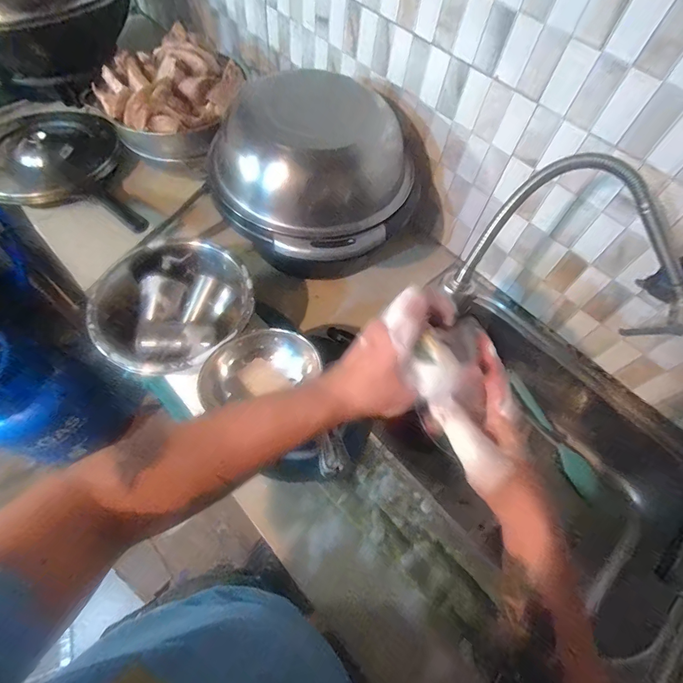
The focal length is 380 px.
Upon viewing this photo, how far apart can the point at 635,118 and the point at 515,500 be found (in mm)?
455

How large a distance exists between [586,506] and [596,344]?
0.293 meters

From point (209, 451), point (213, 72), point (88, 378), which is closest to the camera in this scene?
point (209, 451)

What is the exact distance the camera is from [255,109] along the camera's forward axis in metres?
0.567

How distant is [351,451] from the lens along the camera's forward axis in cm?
55.7

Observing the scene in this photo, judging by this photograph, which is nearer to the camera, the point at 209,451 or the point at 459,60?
the point at 209,451

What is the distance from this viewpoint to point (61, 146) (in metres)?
0.805

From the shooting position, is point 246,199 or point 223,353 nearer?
point 223,353

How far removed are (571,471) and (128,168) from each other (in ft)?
3.553

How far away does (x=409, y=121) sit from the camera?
68.4 cm

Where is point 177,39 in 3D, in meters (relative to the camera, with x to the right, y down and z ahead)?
(-0.314, -0.577, 0.731)

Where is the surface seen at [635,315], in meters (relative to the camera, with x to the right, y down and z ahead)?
(0.435, -0.038, 0.567)

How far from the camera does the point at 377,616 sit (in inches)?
19.17

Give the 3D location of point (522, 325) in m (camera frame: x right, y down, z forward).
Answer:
(0.348, -0.030, 0.739)

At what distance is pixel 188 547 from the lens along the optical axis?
1237 mm

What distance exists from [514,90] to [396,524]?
2.010 feet

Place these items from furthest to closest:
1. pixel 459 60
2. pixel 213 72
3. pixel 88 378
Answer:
1. pixel 88 378
2. pixel 213 72
3. pixel 459 60

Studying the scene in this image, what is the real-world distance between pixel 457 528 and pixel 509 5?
675 mm

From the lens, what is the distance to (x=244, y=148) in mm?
586

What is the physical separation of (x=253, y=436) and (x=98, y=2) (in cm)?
94.6

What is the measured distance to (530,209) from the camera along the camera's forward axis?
596 millimetres

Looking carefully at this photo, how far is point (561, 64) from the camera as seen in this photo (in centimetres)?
46.5

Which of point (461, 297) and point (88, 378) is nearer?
point (461, 297)
